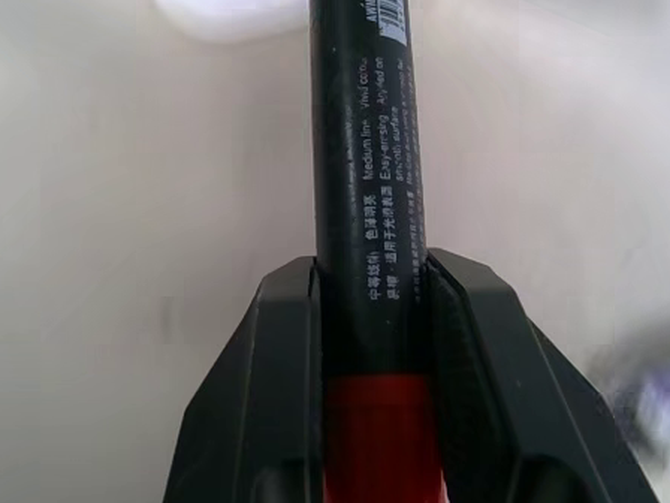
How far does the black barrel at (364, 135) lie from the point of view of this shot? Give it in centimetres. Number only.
8.9
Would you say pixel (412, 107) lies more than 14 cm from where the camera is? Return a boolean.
False
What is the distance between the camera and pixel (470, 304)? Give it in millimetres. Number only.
73
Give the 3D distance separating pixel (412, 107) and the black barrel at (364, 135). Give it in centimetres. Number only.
1.1
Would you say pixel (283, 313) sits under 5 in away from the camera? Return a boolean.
True
